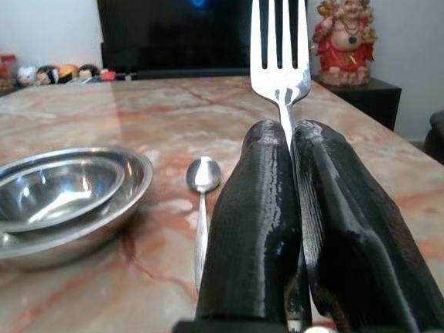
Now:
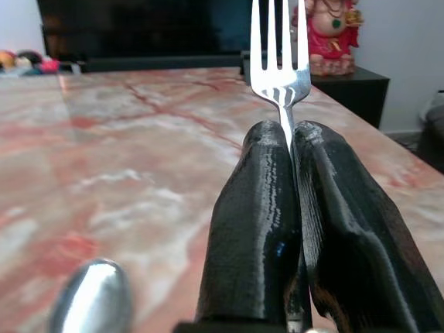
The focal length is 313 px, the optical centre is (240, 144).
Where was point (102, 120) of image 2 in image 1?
[174, 107]
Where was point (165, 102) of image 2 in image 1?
[215, 97]
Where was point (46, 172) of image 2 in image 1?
[151, 132]
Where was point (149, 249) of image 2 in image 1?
[225, 161]
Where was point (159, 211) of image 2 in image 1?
[226, 148]
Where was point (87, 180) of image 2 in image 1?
[178, 136]
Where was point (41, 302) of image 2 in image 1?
[176, 176]
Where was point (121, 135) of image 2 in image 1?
[190, 115]
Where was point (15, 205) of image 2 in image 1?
[142, 145]
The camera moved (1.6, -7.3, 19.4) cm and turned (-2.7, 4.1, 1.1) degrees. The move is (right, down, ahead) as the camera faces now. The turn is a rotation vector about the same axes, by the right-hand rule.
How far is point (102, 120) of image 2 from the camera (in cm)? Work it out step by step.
In image 1: (174, 107)
Lens distortion: small
Without the rotation = (174, 107) rotated by (2.7, -4.1, -1.1) degrees = (149, 93)
Shift in x = 149 - 102 = 47 px
Pixels from centre = 149 - 240 = -91 px
Depth = (focal length * move right - pixels from centre * move ahead) / shift = (313 * 1.6 - (-91) * 19.4) / 47 = (500.8 - (-1765.4)) / 47 = 2266.2 / 47 = 48.2 cm
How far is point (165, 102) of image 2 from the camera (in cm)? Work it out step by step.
In image 1: (215, 97)
Lens distortion: small
Without the rotation = (215, 97) rotated by (2.7, -4.1, -1.1) degrees = (191, 82)
Shift in x = 191 - 165 = 26 px
Pixels from centre = 191 - 240 = -49 px
Depth = (focal length * move right - pixels from centre * move ahead) / shift = (313 * 1.6 - (-49) * 19.4) / 26 = (500.8 - (-950.6)) / 26 = 1451.4 / 26 = 55.8 cm
